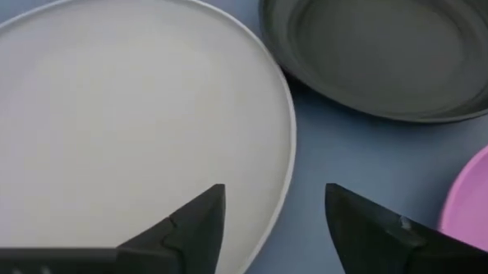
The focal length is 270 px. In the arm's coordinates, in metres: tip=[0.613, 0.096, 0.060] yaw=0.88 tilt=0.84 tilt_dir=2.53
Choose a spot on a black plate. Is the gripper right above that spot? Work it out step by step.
Black plate: pixel (387, 57)
Spot straight below the gripper: (275, 209)
Error right in the image ~ 0.088 m
Error up in the image ~ 0.117 m
Image right, in the arm's axes = (cos(yaw), sin(yaw)) = (cos(0.88), sin(0.88)) = (0.637, 0.771)
Image up, in the arm's axes = (-sin(yaw), cos(yaw)) = (-0.771, 0.637)
Move = error right * image right + error up * image up = 0.088 * (0.637, 0.771) + 0.117 * (-0.771, 0.637) = (-0.034, 0.142) m
Goal = tip + move = (0.613, 0.096) + (-0.034, 0.142) = (0.579, 0.238) m
Length of the move = sqrt((-0.034)**2 + 0.142**2) = 0.146 m
Lined up (within 0.02 m)? 0.146 >= 0.02, so no
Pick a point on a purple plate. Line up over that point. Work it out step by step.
Purple plate: pixel (481, 205)
Spot straight below the gripper: (275, 209)
Error right in the image ~ 0.115 m
Error up in the image ~ 0.005 m
Image right, in the arm's axes = (cos(yaw), sin(yaw)) = (cos(0.88), sin(0.88)) = (0.637, 0.771)
Image up, in the arm's axes = (-sin(yaw), cos(yaw)) = (-0.771, 0.637)
Move = error right * image right + error up * image up = 0.115 * (0.637, 0.771) + 0.005 * (-0.771, 0.637) = (0.069, 0.092) m
Goal = tip + move = (0.613, 0.096) + (0.069, 0.092) = (0.682, 0.188) m
Length of the move = sqrt(0.069**2 + 0.092**2) = 0.115 m
Lined up before moving (within 0.02 m)? 0.115 >= 0.02, so no
